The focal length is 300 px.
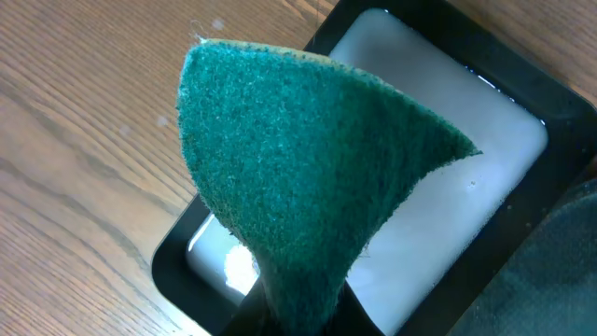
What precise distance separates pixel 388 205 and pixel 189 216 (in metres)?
0.186

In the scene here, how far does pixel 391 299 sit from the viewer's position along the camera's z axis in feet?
0.764

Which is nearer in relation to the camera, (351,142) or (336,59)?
(351,142)

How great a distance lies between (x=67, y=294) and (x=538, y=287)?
14.98 inches

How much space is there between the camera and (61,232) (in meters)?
0.255

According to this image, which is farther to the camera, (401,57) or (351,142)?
(401,57)

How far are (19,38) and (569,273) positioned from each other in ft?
1.575

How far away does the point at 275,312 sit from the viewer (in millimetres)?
64

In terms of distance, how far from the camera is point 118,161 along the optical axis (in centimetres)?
25.1

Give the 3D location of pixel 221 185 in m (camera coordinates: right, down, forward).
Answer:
(-0.017, 0.004, 0.064)

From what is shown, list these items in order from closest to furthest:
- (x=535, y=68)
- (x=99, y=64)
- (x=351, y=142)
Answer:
(x=351, y=142) → (x=535, y=68) → (x=99, y=64)

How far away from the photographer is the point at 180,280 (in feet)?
0.731

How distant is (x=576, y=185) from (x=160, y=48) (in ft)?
1.102

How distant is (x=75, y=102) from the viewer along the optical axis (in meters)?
0.252

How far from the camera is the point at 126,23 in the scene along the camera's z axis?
24.8 centimetres

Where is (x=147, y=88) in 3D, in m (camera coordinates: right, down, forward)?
(-0.126, -0.066, 0.248)

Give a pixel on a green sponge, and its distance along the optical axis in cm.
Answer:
(308, 176), 6.0 cm

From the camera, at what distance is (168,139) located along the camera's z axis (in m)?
0.248
